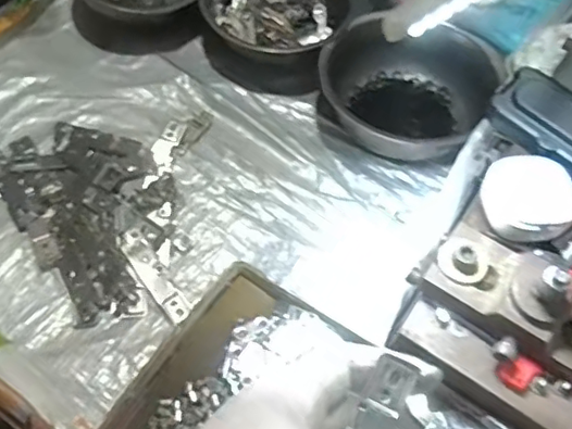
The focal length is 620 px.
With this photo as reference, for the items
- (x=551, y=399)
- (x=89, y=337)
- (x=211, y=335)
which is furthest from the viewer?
(x=89, y=337)

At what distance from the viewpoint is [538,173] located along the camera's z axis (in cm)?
40.8

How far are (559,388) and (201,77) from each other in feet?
1.33

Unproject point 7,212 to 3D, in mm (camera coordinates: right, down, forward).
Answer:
(-232, -2, 506)

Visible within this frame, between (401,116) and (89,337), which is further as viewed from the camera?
(401,116)

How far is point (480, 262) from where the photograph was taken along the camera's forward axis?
1.253 ft

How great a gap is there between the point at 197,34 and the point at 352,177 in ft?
0.72

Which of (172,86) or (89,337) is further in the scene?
(172,86)

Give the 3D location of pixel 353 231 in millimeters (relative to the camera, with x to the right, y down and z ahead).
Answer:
(58, 15, 532)

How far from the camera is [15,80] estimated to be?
1.915 feet

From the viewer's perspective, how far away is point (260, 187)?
545 mm

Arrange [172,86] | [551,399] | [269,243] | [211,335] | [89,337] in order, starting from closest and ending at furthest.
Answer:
[551,399], [211,335], [89,337], [269,243], [172,86]

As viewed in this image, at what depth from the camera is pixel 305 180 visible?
55.0 centimetres

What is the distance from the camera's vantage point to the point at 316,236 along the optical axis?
0.53m

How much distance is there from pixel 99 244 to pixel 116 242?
0.046ft

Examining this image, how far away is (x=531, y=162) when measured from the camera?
41.2 centimetres

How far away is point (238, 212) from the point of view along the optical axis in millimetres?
532

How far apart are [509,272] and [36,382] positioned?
0.33 metres

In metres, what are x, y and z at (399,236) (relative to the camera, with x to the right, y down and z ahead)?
(0.097, 0.019, 0.534)

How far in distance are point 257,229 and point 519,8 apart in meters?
0.31

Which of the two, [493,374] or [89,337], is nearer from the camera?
[493,374]

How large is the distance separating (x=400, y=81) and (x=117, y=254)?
32.5 cm

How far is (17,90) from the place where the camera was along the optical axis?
57.7cm
